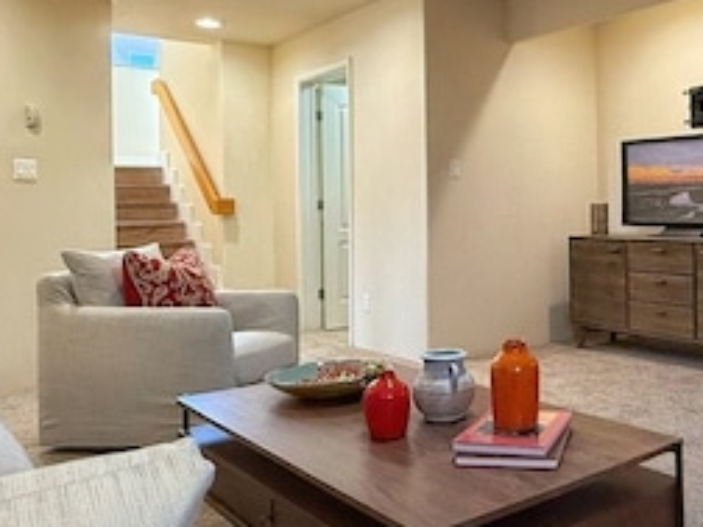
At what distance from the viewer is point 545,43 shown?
485 centimetres

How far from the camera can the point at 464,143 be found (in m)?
4.66

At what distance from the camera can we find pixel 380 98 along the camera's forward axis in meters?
4.98

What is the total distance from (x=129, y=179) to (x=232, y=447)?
5493 mm

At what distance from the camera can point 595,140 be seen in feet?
16.8

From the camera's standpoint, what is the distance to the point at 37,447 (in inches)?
134

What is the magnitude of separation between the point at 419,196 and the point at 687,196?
5.63 ft

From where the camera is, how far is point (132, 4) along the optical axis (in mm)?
5341

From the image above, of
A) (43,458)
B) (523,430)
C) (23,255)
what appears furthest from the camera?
(23,255)

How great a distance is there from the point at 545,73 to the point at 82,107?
293 cm

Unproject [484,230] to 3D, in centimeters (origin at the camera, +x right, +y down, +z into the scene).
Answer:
(91, -23, 476)

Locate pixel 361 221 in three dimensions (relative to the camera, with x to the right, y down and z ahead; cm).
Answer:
(13, -31, 531)

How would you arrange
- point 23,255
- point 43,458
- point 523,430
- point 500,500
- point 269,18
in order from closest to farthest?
point 500,500
point 523,430
point 43,458
point 23,255
point 269,18

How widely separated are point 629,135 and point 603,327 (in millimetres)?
1399

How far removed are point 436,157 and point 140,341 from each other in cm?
217

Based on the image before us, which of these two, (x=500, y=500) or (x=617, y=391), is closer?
(x=500, y=500)

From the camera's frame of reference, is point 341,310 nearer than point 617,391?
No

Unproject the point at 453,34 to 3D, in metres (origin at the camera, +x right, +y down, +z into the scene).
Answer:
(0.68, -1.47, 4.57)

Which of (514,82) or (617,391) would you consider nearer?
(617,391)

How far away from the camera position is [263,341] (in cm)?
334

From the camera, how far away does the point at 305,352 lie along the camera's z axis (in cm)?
528

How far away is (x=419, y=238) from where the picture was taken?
467 cm

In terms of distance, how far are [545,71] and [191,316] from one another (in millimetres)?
3060
